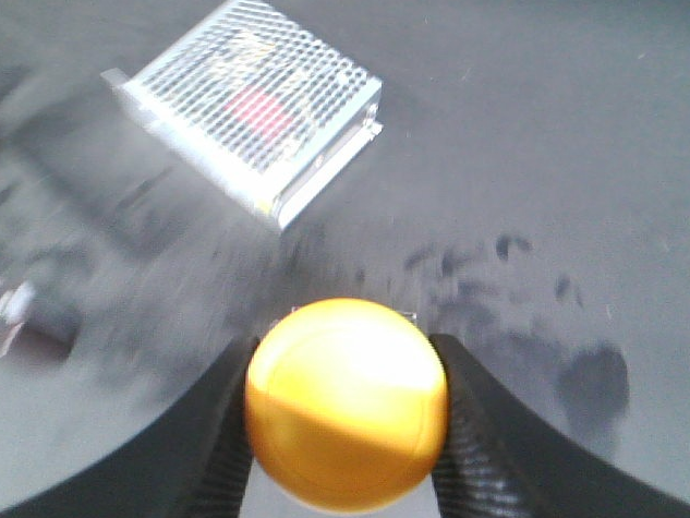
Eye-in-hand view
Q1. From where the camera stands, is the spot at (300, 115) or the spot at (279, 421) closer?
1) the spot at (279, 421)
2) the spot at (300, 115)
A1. 1

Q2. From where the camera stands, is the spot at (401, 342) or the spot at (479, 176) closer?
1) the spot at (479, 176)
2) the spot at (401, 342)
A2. 2

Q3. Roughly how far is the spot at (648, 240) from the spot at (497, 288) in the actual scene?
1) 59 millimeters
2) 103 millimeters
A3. 2

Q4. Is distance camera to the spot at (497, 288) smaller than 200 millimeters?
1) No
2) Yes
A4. 1

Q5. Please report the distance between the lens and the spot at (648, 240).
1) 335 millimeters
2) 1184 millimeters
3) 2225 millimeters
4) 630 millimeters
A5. 1

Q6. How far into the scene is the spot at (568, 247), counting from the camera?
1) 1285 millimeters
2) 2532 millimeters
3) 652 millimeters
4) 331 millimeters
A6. 4

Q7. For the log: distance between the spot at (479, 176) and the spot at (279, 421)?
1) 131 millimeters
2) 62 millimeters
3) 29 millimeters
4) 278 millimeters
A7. 4

